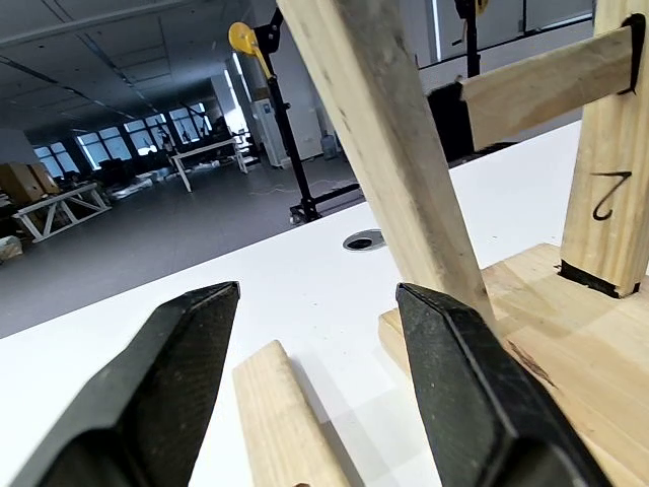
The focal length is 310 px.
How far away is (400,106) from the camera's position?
0.088 meters

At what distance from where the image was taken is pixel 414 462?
0.467 ft

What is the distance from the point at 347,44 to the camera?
0.262ft

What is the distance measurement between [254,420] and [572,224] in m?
0.201

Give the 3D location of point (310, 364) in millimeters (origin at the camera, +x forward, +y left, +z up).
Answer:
(212, 9, -68)

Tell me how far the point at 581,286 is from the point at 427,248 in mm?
125

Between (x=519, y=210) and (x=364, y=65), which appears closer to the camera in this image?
(x=364, y=65)

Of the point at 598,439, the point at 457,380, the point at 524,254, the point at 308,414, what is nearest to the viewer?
the point at 457,380

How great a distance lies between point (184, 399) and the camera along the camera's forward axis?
6.5 centimetres

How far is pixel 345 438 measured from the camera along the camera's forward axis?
0.160m

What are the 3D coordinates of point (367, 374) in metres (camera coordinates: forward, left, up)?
(0.192, -0.027, -0.068)

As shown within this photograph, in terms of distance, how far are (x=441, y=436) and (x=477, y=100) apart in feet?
0.353

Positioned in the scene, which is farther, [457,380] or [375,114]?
[375,114]

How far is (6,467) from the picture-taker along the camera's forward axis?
19.9cm

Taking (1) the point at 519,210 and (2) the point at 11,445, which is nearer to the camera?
(2) the point at 11,445

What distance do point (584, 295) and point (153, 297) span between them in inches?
16.00

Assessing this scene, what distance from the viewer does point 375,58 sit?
8.2cm

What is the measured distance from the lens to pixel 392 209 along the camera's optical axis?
11.0 cm

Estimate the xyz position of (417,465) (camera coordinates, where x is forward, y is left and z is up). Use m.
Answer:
(0.141, -0.042, -0.091)

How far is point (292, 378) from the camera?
17.7cm

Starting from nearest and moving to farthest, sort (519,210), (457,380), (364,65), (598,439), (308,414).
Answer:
1. (457,380)
2. (364,65)
3. (598,439)
4. (308,414)
5. (519,210)

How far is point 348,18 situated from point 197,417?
0.103 metres

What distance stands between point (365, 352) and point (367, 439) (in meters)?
0.060
